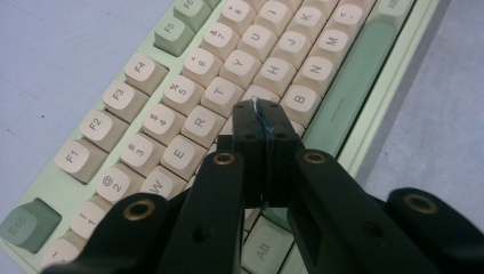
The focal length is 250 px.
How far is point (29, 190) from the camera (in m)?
0.130
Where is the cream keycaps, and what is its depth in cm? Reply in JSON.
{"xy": [220, 95], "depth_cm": 12.7}
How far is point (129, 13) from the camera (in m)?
0.206
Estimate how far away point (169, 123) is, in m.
0.124
